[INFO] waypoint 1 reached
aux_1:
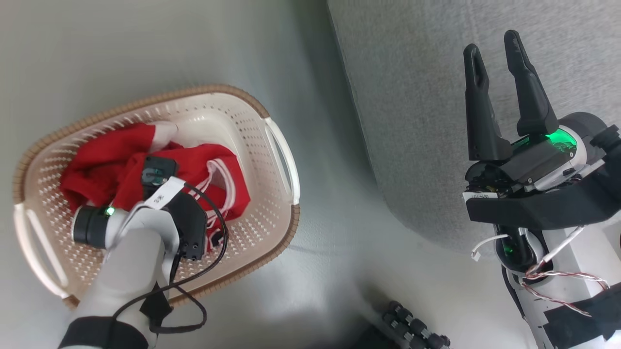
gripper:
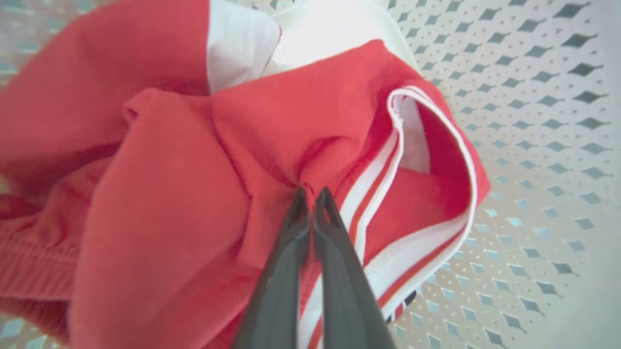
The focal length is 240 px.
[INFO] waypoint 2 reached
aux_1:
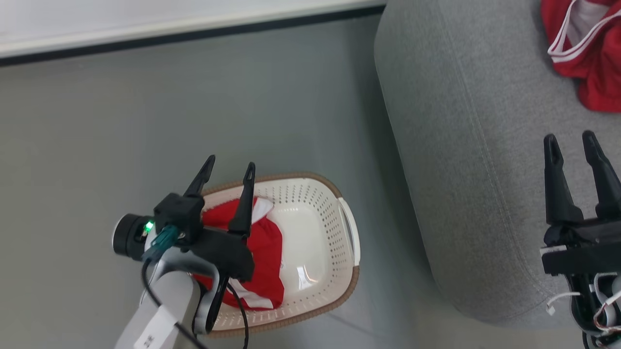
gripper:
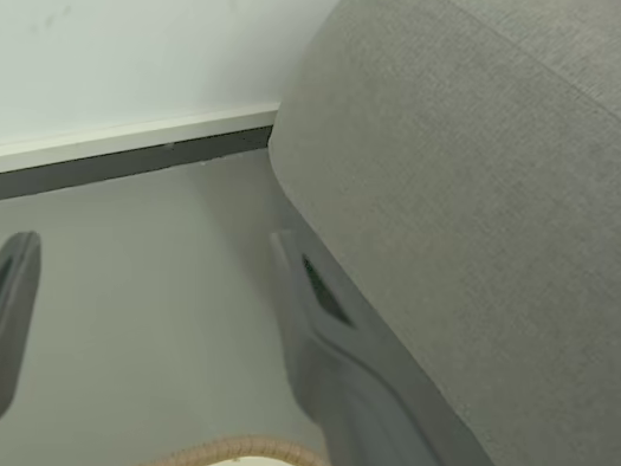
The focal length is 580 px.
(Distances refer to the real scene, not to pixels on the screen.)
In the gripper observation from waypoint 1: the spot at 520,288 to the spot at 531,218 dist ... 3.8cm
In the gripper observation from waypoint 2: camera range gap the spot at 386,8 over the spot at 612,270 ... 8.3cm
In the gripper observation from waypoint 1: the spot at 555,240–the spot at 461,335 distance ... 6.7cm
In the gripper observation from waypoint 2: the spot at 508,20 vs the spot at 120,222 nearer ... the spot at 508,20
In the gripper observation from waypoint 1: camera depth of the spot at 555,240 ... 11.2cm
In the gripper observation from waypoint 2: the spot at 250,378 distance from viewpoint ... 53.8cm
